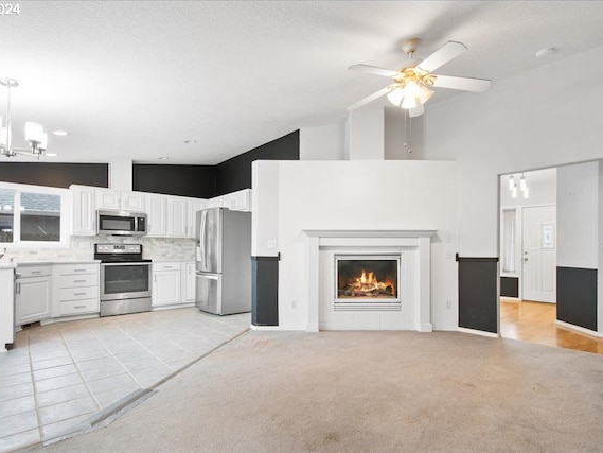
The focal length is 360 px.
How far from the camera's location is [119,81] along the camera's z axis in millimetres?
3732

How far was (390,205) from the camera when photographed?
15.1 ft

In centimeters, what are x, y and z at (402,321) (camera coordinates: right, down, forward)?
(127, 120, 455)

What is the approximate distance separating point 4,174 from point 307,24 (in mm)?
5840

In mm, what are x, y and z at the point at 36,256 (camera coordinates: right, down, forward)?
(-4111, 461, 5743)

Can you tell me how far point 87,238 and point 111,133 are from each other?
201 cm

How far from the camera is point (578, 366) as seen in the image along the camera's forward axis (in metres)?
3.15

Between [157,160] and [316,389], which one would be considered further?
[157,160]

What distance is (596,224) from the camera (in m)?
4.62

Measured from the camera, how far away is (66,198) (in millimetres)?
6172

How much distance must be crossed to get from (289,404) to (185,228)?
5145 millimetres

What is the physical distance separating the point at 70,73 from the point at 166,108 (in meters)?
1.11

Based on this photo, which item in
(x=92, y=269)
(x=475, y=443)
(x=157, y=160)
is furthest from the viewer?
(x=157, y=160)

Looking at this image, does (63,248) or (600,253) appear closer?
(600,253)

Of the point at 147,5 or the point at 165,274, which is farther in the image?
the point at 165,274

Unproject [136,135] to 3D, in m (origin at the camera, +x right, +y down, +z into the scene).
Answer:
(-2.44, -1.35, 5.43)

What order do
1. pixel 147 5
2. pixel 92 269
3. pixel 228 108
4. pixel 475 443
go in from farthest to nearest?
pixel 92 269 → pixel 228 108 → pixel 147 5 → pixel 475 443

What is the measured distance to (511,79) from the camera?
4043mm

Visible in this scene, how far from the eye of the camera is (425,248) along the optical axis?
4.49m

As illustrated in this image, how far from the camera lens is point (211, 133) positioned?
5.51 meters

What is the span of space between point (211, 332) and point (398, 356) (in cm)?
240

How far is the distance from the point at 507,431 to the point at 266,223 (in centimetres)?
340

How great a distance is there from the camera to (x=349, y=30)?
2968mm
